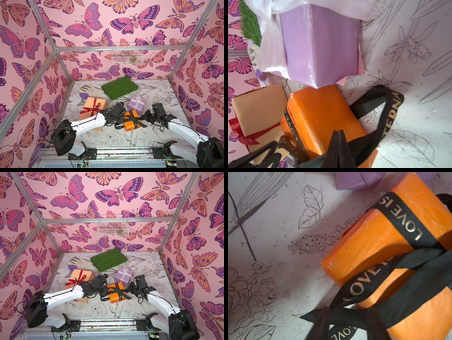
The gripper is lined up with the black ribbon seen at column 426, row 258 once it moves 7.0 cm to the right and 2.7 cm up.
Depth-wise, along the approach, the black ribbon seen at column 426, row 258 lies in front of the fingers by 3.1 cm.
